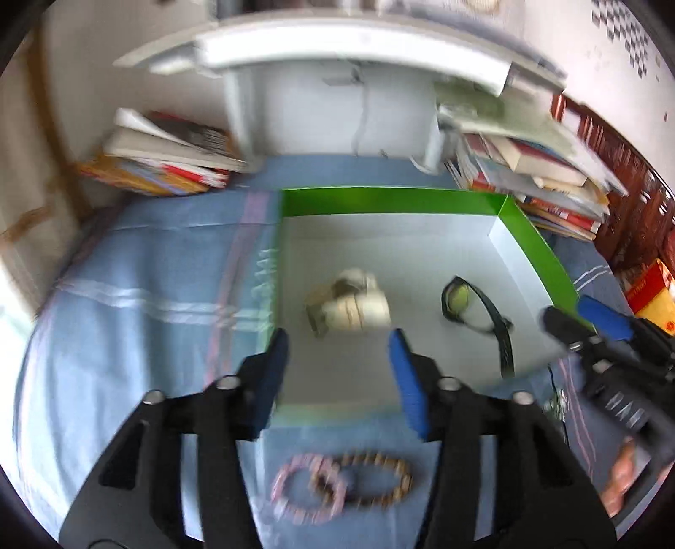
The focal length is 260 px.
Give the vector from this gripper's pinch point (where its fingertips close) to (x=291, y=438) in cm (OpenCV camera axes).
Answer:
(-3.5, 9.4, 3.4)

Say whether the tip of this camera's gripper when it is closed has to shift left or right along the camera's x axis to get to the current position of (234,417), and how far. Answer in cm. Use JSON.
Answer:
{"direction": "left", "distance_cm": 3.0}

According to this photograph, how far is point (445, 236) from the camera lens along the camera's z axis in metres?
0.31

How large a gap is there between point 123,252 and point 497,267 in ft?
1.66

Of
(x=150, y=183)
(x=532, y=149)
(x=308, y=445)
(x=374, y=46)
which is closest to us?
(x=374, y=46)

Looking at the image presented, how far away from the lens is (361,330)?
22.6cm

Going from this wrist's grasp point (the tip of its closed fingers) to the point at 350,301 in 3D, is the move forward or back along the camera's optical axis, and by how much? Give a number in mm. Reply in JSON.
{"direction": "forward", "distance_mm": 74}

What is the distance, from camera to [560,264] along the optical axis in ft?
0.63

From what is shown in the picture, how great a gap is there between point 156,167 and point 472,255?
0.47 meters

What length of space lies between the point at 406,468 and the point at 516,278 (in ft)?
0.82

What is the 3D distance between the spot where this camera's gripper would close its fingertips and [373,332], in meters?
0.10

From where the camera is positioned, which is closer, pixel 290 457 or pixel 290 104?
pixel 290 457

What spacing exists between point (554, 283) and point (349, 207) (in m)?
0.24

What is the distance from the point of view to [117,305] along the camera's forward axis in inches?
8.83

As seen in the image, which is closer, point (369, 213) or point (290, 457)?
point (290, 457)

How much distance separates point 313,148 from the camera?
48.1cm

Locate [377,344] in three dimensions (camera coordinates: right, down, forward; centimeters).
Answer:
(3.5, 6.7, 21.8)

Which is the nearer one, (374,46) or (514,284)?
(374,46)

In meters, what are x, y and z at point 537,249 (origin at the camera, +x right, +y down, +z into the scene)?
(0.223, -0.021, 0.226)

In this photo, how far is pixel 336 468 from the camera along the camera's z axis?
0.14 meters

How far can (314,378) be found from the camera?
7.70 inches

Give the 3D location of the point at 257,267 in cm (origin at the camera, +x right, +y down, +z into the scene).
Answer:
(-8.6, -0.1, 27.2)

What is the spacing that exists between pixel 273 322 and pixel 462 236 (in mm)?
265

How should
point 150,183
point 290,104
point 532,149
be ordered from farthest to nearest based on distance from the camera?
point 290,104 → point 150,183 → point 532,149

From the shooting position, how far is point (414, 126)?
45.0 cm

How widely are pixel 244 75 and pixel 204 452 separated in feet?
1.47

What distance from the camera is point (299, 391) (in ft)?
0.62
